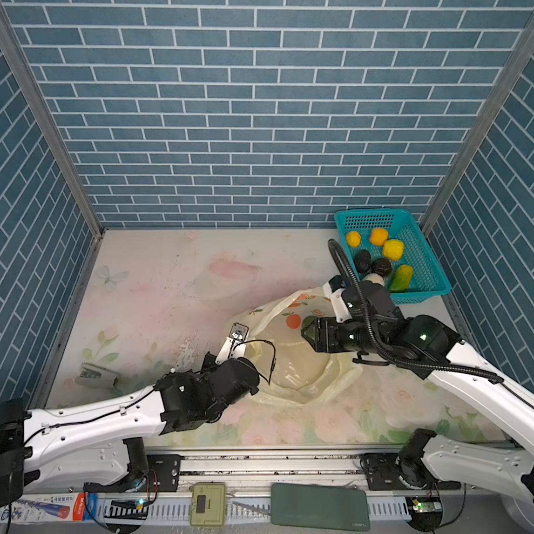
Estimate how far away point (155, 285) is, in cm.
108.7
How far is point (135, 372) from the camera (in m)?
0.903
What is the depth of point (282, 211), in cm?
122.3
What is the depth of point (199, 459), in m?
0.785
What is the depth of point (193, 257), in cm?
116.5
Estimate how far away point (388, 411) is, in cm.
84.3
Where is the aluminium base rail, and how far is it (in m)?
(246, 474), 0.768 m
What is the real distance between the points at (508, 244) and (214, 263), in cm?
82.4
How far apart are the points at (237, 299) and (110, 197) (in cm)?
56.3
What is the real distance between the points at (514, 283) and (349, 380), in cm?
49.8
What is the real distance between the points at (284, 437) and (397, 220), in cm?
79.3
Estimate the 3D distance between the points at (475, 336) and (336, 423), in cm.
52.3
